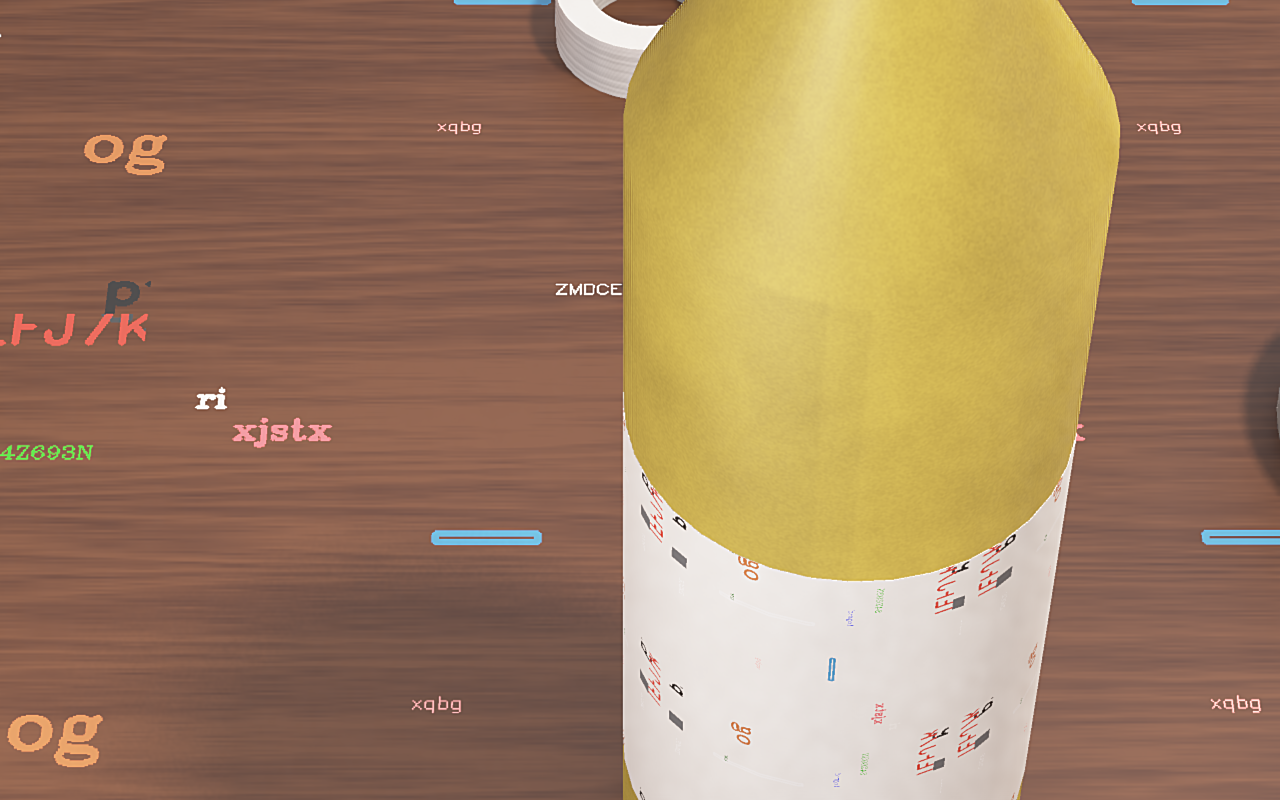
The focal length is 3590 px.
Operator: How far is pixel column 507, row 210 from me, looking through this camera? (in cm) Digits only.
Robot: 93.8
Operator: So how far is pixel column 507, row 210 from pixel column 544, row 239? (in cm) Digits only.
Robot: 1.4
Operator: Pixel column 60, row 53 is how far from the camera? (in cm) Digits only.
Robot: 97.4
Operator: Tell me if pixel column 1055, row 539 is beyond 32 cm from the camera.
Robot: yes
